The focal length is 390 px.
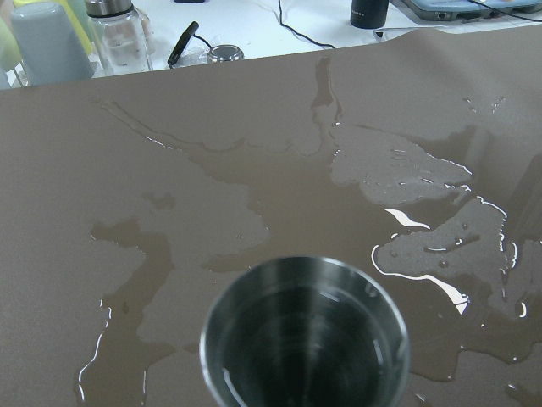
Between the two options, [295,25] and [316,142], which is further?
[295,25]

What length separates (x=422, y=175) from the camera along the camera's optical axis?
30.4 cm

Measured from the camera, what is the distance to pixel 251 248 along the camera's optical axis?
0.849 ft

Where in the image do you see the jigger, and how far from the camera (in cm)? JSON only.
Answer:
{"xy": [304, 335], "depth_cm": 11.8}

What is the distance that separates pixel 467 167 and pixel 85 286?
288 mm

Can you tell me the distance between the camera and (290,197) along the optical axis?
292mm

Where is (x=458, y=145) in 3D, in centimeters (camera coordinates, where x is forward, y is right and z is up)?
(33.0, 15.7, 5.1)

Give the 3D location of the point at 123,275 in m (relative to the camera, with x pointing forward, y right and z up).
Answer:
(0.247, -0.093, -0.043)

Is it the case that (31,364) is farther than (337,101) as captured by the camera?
No

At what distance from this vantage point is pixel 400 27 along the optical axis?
2.554 feet

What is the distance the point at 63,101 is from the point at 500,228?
0.409 meters

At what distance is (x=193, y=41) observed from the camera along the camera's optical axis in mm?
735

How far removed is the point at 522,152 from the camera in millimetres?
321

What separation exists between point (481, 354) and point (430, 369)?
2.9cm

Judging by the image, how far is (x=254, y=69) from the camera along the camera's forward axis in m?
0.439

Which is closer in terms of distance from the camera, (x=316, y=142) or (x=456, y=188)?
(x=456, y=188)

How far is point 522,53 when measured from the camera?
1.465 feet

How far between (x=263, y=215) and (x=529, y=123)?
0.848 ft
